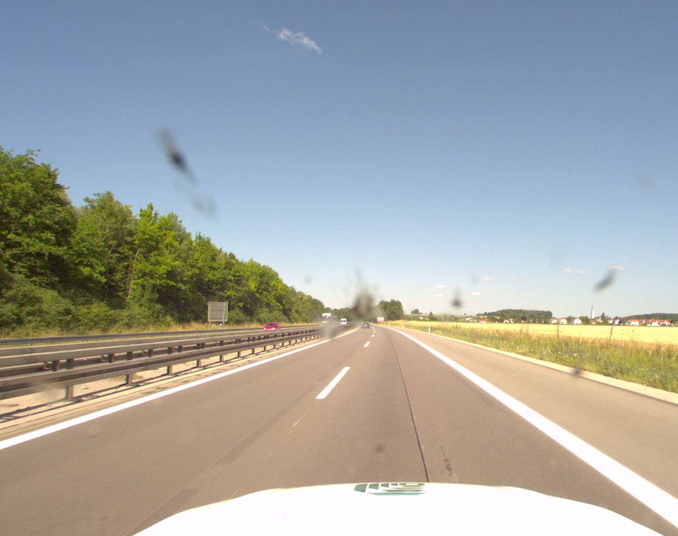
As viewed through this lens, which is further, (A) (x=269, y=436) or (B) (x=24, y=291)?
(B) (x=24, y=291)

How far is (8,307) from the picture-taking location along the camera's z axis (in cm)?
3040

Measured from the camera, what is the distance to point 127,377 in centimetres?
1205

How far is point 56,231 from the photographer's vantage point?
38.9 m

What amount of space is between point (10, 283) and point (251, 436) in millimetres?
33940

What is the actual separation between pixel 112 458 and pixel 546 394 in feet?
23.6

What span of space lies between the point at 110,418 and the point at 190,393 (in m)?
2.44

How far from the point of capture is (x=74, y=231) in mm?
39834

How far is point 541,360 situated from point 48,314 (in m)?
33.5

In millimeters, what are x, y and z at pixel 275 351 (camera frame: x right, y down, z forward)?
(-3144, 4336, 22631)

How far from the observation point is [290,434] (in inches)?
225

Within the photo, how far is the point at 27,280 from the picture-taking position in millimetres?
36257

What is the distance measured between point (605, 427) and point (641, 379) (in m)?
5.69

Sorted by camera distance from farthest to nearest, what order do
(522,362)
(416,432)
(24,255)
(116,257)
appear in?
(116,257), (24,255), (522,362), (416,432)

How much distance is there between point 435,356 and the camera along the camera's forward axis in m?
17.3

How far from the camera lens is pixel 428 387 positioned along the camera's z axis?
9.24 m

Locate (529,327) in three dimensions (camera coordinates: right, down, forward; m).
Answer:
(12.86, 3.90, 27.62)

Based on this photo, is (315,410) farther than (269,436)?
Yes

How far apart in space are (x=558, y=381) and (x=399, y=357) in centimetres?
829

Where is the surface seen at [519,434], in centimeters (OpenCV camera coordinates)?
(236, 213, 523)

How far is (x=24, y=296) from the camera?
3254 centimetres

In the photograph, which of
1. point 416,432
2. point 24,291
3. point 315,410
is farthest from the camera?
point 24,291

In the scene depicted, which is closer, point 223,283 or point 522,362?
point 522,362
